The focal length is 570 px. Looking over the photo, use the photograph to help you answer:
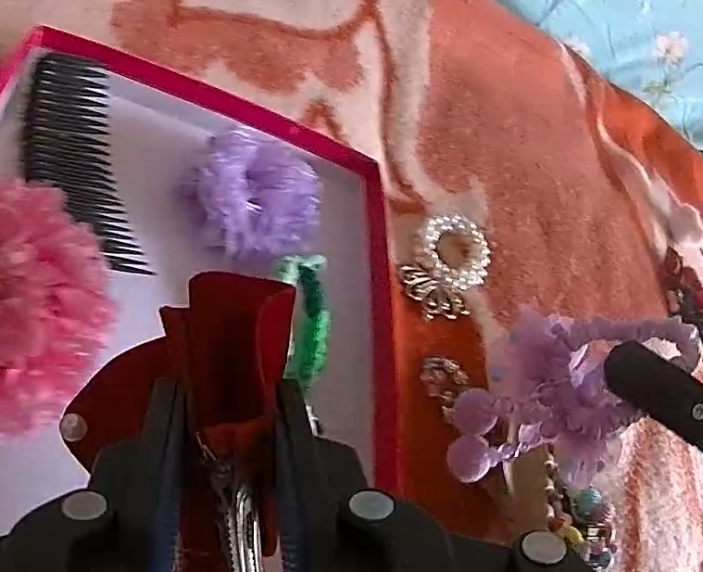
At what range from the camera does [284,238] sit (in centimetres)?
27.2

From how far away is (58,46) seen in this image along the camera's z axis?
0.817ft

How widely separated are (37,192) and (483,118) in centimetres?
38.9

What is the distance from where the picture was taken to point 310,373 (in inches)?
9.95

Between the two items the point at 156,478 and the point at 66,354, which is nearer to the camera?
the point at 156,478

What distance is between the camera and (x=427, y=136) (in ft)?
1.440

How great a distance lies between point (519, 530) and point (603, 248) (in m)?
0.293

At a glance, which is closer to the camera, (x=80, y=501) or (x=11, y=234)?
(x=80, y=501)

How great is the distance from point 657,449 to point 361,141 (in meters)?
0.323

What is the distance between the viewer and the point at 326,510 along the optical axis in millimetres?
84

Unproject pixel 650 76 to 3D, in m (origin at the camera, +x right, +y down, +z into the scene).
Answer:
(0.426, -0.269, 0.672)

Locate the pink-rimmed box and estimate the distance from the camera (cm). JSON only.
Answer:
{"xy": [378, 236], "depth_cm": 31.2}

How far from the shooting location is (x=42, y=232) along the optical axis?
7.01 inches

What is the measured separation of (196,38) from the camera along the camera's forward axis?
0.333 meters

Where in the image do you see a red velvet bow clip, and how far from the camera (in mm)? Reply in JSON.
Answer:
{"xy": [220, 348], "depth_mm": 114}

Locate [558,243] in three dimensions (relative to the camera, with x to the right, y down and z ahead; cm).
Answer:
(17.4, -3.2, 45.4)

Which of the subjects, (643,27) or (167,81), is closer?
(167,81)

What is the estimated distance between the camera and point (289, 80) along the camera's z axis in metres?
0.366

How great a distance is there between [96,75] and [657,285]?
0.503m
